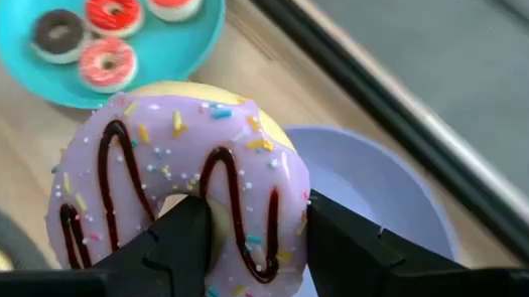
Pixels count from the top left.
the pink-striped donut seen at [107, 59] measured width (cm):
4.9
the pink-striped donut seen at [107, 59] to the lilac plate seen at [360, 174] straight line (cm):
22.9
